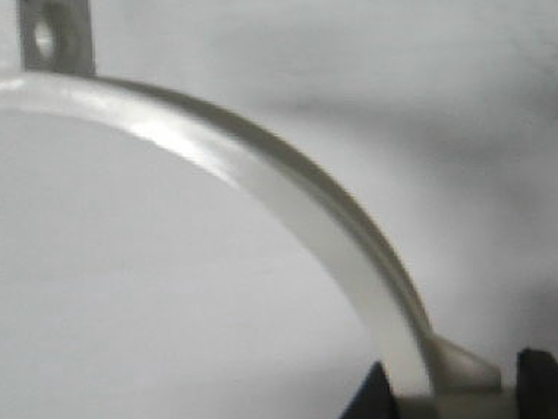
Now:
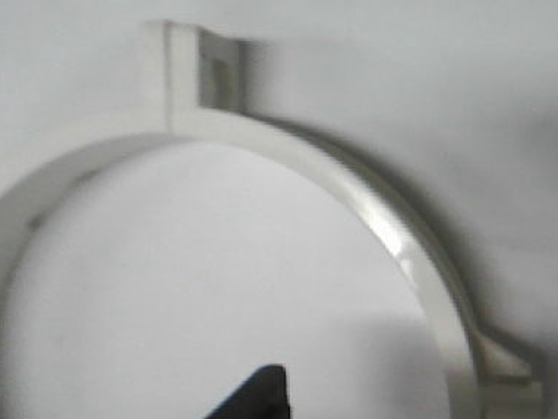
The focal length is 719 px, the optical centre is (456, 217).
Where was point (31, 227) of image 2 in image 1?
out of view
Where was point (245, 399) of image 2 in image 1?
on the gripper
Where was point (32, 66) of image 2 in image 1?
out of view
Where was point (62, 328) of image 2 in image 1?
out of view
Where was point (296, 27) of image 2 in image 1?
out of view
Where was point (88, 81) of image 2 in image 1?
out of view
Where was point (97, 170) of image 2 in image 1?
out of view
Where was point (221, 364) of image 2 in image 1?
out of view
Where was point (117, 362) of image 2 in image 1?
out of view
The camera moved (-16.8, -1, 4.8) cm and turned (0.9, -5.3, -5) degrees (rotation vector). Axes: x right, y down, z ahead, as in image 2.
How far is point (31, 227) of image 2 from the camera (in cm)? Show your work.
Match in image 1: out of view, so can't triangulate
Depth by eye ≈ 15.0 cm
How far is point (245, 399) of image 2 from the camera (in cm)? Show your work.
Match in image 1: it moves with the camera, so can't triangulate
Depth by eye ≈ 9.9 cm
